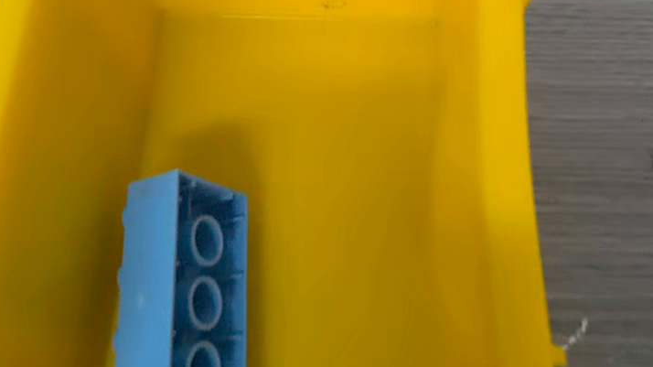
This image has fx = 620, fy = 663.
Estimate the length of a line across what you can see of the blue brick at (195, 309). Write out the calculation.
Physical span ≈ 3.4 cm
Edges: (118, 309), (246, 309)
Span in the image = 246 - 118 = 128 px
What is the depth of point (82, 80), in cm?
16.2
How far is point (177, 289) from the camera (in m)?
0.16
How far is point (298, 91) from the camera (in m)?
0.21
